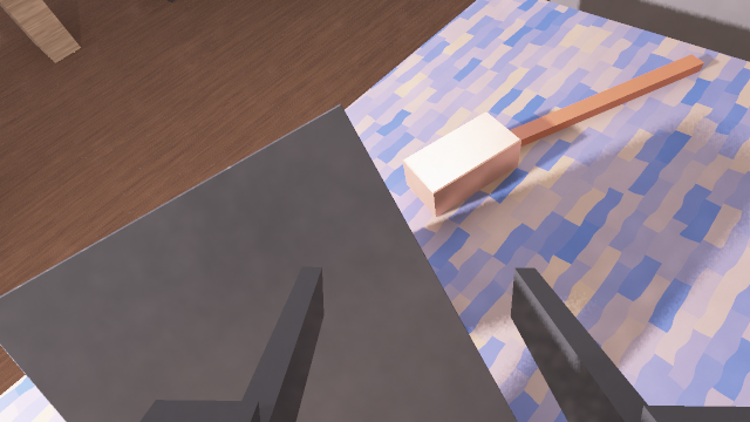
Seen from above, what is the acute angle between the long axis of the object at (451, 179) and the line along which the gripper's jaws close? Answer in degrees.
32
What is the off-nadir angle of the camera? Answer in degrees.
36
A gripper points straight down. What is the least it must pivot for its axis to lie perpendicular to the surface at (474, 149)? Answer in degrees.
0
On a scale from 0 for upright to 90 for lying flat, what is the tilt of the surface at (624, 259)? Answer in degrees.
90
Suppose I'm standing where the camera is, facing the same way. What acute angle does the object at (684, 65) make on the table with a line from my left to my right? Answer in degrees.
21
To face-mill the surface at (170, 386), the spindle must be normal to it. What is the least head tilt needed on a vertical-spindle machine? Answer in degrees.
47
